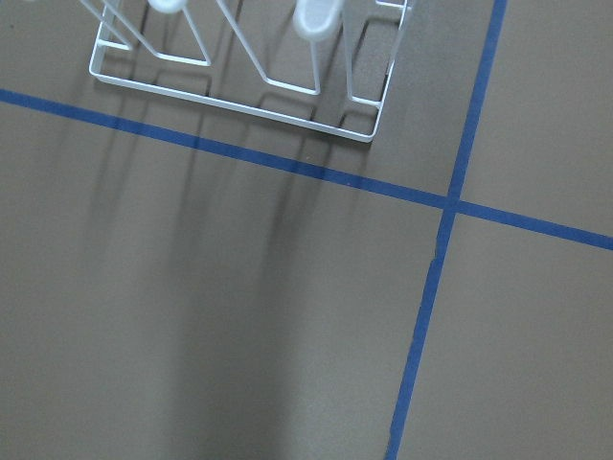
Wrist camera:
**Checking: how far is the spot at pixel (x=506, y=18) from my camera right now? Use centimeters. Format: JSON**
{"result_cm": 34.8}

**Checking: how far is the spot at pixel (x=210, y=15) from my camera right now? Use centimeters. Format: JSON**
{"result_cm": 35.3}

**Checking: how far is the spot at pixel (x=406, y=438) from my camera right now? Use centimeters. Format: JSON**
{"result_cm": 33.8}

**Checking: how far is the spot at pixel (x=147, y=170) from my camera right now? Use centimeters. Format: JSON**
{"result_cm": 35.2}

